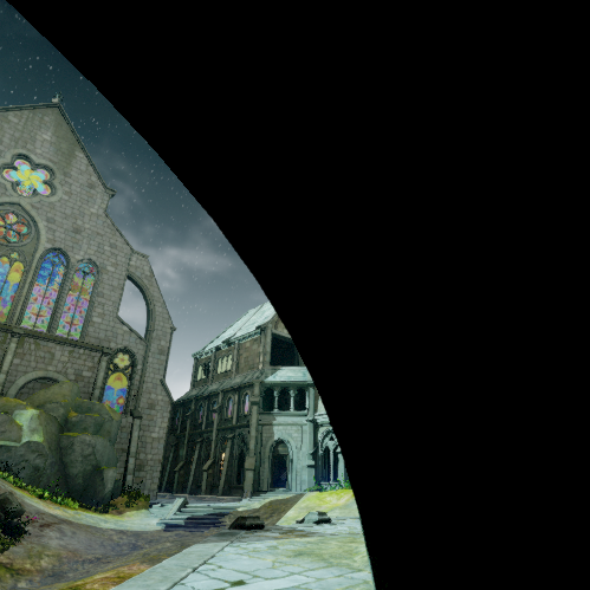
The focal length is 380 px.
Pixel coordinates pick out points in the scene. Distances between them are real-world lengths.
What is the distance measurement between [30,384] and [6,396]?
1526 millimetres

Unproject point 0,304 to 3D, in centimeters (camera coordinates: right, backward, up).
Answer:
(-4253, -5640, -171)

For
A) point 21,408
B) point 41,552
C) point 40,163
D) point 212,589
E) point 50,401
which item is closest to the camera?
point 212,589

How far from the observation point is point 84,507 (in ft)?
67.4

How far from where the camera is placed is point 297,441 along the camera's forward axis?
29.9m

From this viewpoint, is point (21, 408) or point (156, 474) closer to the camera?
point (21, 408)

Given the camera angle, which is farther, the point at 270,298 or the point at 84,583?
the point at 84,583

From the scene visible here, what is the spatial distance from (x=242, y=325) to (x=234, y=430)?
12.7 metres

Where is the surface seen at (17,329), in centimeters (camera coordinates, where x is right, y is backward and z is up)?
(-1866, -2606, -246)

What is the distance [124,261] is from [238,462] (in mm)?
19703

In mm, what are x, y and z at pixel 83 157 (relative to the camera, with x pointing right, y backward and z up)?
(-18259, -34308, 11622)

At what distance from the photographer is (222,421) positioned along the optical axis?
34.1 metres

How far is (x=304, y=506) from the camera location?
60.2ft

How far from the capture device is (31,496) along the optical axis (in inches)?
711

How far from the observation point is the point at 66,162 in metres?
33.1

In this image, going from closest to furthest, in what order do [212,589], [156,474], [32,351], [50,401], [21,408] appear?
[212,589] < [21,408] < [50,401] < [32,351] < [156,474]

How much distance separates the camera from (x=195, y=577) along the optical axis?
5321mm

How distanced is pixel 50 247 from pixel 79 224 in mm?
3255

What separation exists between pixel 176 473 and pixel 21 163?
105ft

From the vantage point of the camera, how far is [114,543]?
53.2ft

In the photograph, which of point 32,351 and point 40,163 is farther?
point 40,163

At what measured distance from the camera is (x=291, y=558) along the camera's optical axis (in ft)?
21.9

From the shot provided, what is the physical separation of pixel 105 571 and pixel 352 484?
39.0 feet
